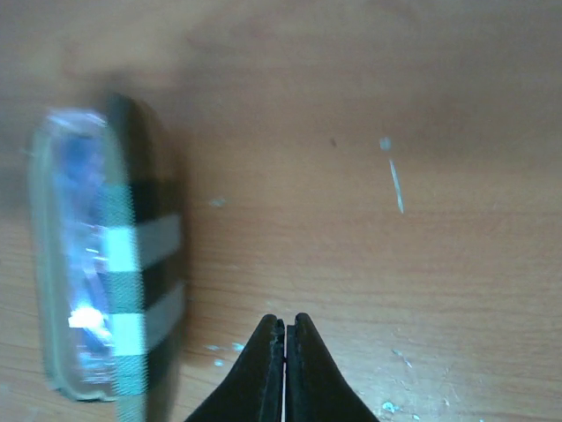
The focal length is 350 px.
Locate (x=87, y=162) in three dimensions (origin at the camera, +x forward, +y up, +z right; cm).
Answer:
(16.4, 2.3, -9.3)

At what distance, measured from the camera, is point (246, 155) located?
0.179 meters

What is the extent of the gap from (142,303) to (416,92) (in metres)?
0.144

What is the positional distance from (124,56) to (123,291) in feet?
0.470

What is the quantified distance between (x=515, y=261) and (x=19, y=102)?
0.303m

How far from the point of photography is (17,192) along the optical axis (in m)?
0.237

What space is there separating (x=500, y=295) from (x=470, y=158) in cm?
6.0

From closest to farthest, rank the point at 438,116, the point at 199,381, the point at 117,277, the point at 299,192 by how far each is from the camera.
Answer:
the point at 117,277, the point at 438,116, the point at 299,192, the point at 199,381

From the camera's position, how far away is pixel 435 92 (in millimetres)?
148

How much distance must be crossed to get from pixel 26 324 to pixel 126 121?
7.98 inches

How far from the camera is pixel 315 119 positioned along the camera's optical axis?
0.166 meters

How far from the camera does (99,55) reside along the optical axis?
0.674 ft

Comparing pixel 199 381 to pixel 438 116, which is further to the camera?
pixel 199 381

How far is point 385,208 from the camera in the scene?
0.522 ft

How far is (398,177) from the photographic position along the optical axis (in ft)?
0.512

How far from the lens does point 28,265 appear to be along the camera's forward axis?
0.783 feet

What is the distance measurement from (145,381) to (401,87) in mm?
162

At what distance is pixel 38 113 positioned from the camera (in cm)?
22.5

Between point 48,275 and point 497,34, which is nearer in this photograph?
point 497,34

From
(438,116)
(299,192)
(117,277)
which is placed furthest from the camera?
(299,192)

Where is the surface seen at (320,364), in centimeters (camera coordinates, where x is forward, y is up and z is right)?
(6.5, -2.9, 0.7)

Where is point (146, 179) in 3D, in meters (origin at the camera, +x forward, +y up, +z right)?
(0.138, 0.013, -0.054)
